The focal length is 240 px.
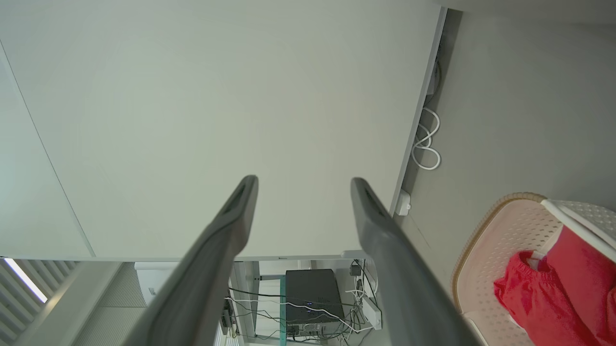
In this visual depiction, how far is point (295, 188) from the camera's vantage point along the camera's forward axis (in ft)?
2.732

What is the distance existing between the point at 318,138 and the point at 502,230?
20.05 inches

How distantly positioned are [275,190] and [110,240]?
668 millimetres

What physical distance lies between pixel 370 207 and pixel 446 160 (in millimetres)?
746

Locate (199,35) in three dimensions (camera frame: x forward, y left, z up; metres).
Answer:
(0.589, 0.269, 0.346)

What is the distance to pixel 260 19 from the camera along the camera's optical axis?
584 mm

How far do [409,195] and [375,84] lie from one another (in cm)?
46.7

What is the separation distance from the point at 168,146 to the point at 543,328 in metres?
0.927

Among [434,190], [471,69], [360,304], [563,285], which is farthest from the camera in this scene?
[360,304]

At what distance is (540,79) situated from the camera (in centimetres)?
43.2

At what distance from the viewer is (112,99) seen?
0.640 metres

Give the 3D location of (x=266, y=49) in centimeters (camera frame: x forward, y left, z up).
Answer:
(61.8, 10.3, 32.3)

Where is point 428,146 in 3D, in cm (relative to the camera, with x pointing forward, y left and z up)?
(79.8, -41.8, 8.7)

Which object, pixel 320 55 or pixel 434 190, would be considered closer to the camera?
pixel 320 55

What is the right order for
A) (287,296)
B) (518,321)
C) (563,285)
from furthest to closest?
(287,296) > (518,321) > (563,285)

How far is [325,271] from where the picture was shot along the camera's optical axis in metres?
2.406

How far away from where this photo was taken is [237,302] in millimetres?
1222

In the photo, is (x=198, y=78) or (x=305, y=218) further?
(x=305, y=218)

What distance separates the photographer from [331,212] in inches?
35.39

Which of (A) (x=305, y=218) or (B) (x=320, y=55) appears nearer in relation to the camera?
(B) (x=320, y=55)

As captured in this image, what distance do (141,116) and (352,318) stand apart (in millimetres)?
1776

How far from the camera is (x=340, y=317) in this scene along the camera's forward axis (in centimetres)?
181.3

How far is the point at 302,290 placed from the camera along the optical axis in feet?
6.964
